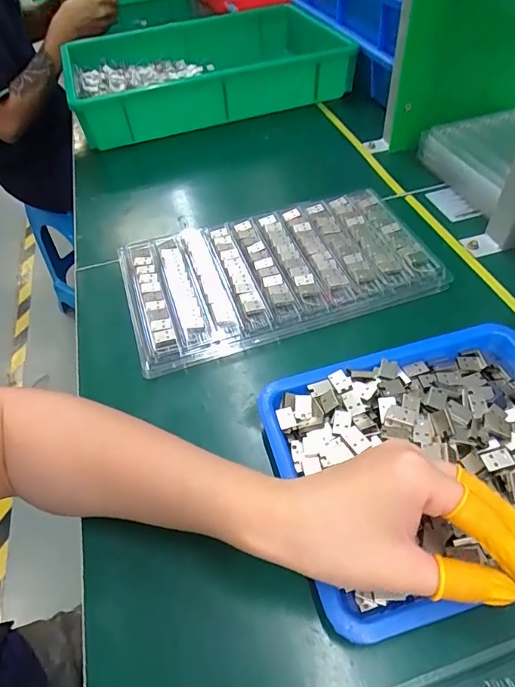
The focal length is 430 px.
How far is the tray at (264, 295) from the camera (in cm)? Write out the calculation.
Edges: (135, 342), (435, 255)
Actual size ≈ 31.2 cm
Apparent size = √((435 − 135)² + (342 − 255)²) = 312 px
Depth = focal length × actual size ÷ apparent size = 430 × 31.2 ÷ 312 = 43.0 cm
